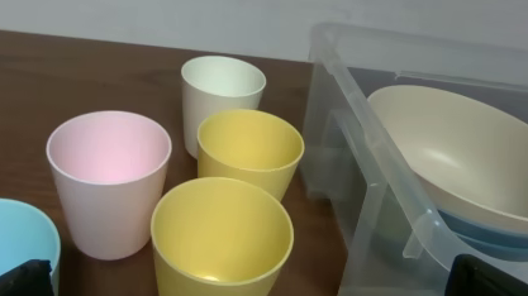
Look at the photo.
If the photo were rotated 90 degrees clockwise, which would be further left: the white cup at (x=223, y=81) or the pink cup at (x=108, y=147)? the pink cup
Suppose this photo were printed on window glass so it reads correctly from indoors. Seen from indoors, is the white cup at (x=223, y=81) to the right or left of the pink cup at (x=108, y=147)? right
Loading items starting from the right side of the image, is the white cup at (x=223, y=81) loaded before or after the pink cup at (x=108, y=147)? before
